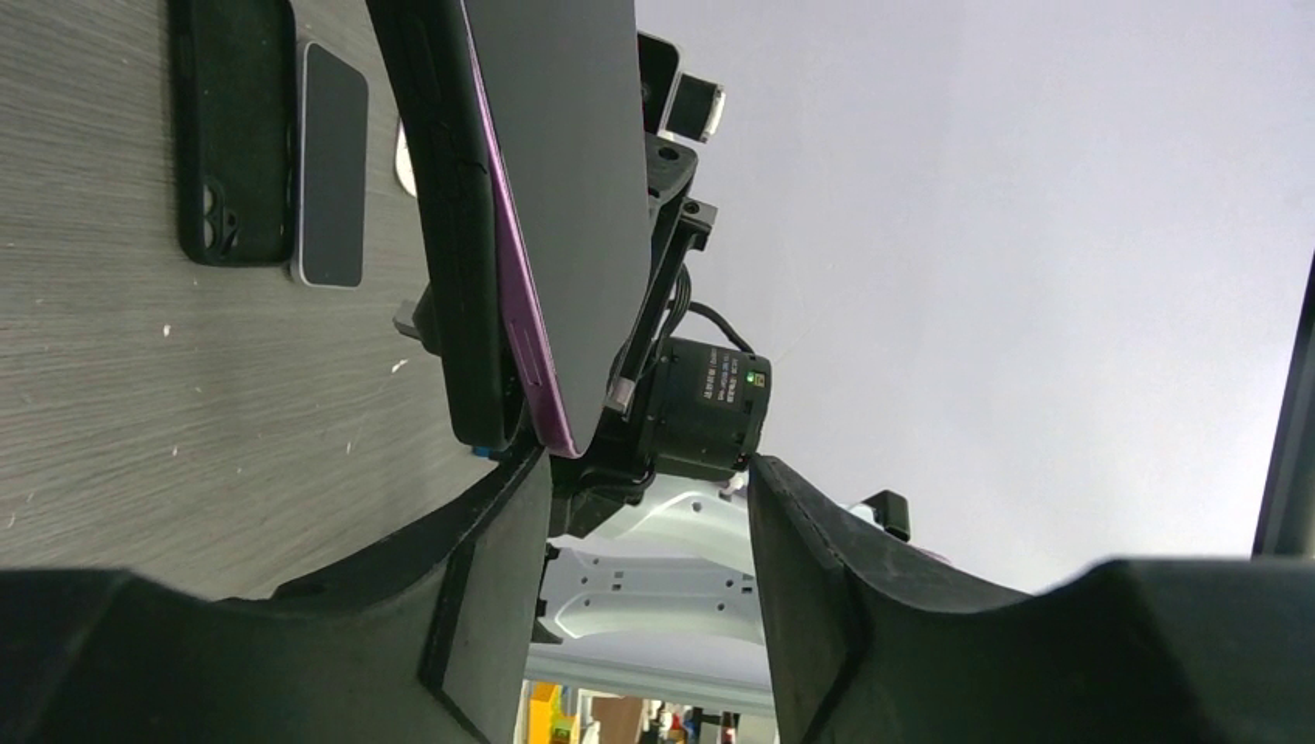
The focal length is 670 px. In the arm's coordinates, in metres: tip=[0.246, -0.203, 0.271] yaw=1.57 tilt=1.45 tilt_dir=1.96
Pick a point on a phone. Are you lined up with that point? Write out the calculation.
Phone: pixel (335, 89)
Where the gripper would land if it went straight down: (581, 451)
Gap right in the image ≈ 0.306 m (as if seen from straight overhead; perspective puts the point's pixel left of the landing spot)
Gap up in the image ≈ 0.049 m
Image right, in the arm's axes = (cos(yaw), sin(yaw)) = (cos(1.57), sin(1.57)) = (0.001, 1.000)
Image up, in the arm's axes = (-sin(yaw), cos(yaw)) = (-1.000, 0.001)
Move = gap right × image right + gap up × image up = 0.306 × (0.001, 1.000) + 0.049 × (-1.000, 0.001) = (-0.049, 0.306) m
Target = tip + move = (0.246, -0.203) + (-0.049, 0.306) = (0.197, 0.103) m
Length of the move = √((-0.049)² + 0.306²) = 0.310 m
Lined up (within 0.02 m)? 0.310 ≥ 0.02, so no
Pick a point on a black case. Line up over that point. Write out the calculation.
Black case: pixel (234, 34)
Where the gripper would land if it went straight down: (581, 451)
Gap right in the image ≈ 0.229 m (as if seen from straight overhead; perspective puts the point's pixel left of the landing spot)
Gap up in the image ≈ 0.081 m
Image right, in the arm's axes = (cos(yaw), sin(yaw)) = (cos(1.57), sin(1.57)) = (0.001, 1.000)
Image up, in the arm's axes = (-sin(yaw), cos(yaw)) = (-1.000, 0.001)
Move = gap right × image right + gap up × image up = 0.229 × (0.001, 1.000) + 0.081 × (-1.000, 0.001) = (-0.081, 0.229) m
Target = tip + move = (0.246, -0.203) + (-0.081, 0.229) = (0.165, 0.026) m
Length of the move = √((-0.081)² + 0.229²) = 0.243 m
Lined up before moving (within 0.02 m)? 0.243 ≥ 0.02, so no
